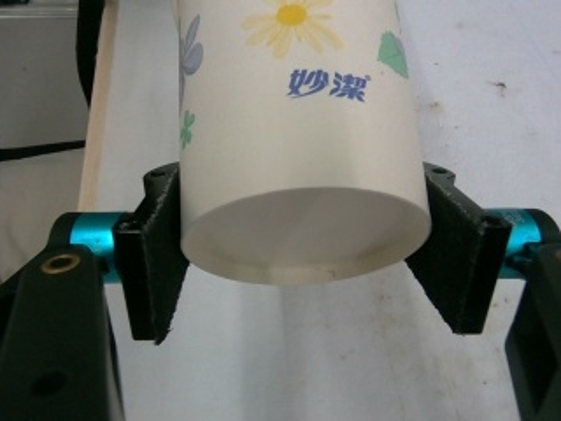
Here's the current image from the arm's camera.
Question: Which is farther out, the point at (332, 49) or the point at (398, 399)? Use a full sentence.
Answer: Looking at the point at (332, 49) and the point at (398, 399), the one further back is the point at (398, 399).

Question: Which is farther out, the point at (453, 255) or the point at (23, 237)? Use a full sentence.
Answer: Looking at the point at (453, 255) and the point at (23, 237), the one further back is the point at (23, 237).

Question: What's the depth of the point at (241, 144) in this frame? In cm, please. Use a full sentence.
Answer: From the lens, the point at (241, 144) is about 7.3 cm away.

Question: distance between the point at (23, 237) and the point at (332, 49)? In cm, please. Use a full sentence.
Answer: A string stretched from the point at (23, 237) to the point at (332, 49) would measure 35.9 cm.

Question: What's the camera depth reading for the point at (79, 246)? In cm, please. Use a full sentence.
Answer: The point at (79, 246) appears at a camera distance of 7.4 cm.

Question: Determine the distance from the point at (398, 399) to the point at (79, 246). In cm, please. Use a full sentence.
Answer: Going straight from the point at (398, 399) to the point at (79, 246) covers 15.2 cm.

Question: Please report the distance between the lens and the point at (493, 267). In cm, please. Use a full sentence.
Answer: The distance between the camera and the point at (493, 267) comes out to 7.7 cm.

